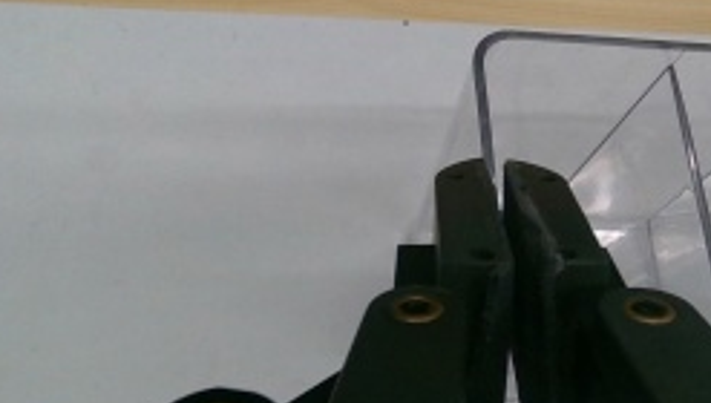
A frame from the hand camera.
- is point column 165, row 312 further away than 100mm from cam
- Yes.
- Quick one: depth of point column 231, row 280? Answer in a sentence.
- As far as I can tell, point column 231, row 280 is 204mm from the camera.
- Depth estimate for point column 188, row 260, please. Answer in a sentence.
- Relative to the camera, point column 188, row 260 sits at a depth of 206mm.
